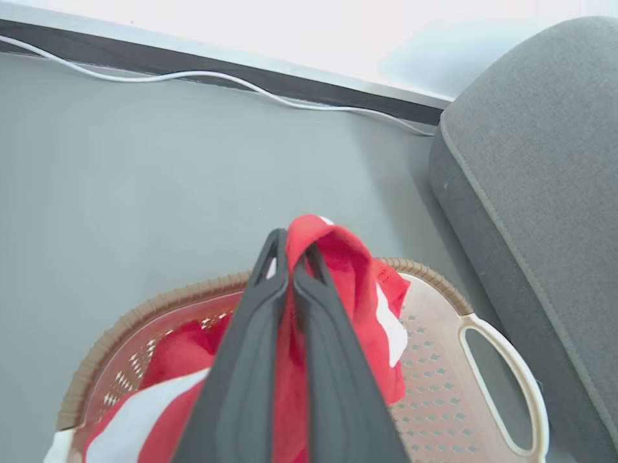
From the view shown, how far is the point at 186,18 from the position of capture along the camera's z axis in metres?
0.35

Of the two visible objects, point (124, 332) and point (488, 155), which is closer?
point (124, 332)

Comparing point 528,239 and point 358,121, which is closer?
point 528,239

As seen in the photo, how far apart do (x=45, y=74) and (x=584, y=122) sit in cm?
55.3

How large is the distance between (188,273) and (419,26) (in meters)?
0.47

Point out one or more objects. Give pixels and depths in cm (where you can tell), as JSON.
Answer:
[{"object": "basket", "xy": [440, 379], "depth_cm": 27.0}, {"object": "red cloth", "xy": [347, 282]}, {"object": "dark baseboard", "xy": [190, 58], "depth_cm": 39.3}, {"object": "grey seat", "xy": [576, 193], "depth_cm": 32.9}]

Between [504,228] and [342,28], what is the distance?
13.08 inches

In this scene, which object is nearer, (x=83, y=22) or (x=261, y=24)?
(x=83, y=22)

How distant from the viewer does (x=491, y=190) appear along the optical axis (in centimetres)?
39.8

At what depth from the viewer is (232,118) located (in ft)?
1.31

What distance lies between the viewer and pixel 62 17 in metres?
0.30

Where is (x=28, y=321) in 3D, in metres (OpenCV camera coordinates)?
(-0.207, 0.068, 0.210)

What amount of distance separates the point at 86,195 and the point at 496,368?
1.638ft

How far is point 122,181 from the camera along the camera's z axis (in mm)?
290

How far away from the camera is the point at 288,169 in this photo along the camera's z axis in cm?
40.9

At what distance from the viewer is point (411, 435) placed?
28.5 centimetres

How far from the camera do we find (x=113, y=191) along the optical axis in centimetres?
28.2

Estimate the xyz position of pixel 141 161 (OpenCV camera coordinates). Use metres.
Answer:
(-0.174, -0.073, 0.310)
